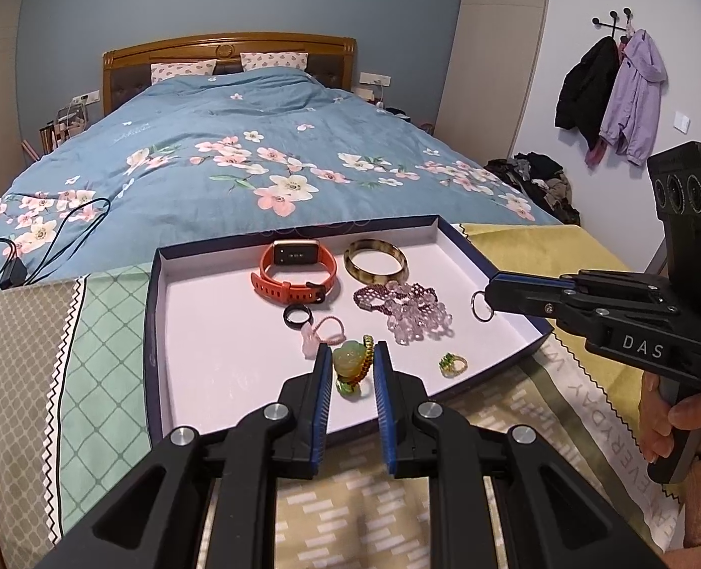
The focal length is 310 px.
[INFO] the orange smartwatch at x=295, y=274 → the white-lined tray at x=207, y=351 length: 11 cm
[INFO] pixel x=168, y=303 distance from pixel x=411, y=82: 258 cm
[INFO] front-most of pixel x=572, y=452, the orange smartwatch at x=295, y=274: pixel x=572, y=452
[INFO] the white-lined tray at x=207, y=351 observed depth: 20 cm
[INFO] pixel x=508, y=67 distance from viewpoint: 151 cm
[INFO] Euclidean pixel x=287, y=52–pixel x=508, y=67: 149 cm
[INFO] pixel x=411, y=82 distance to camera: 209 cm
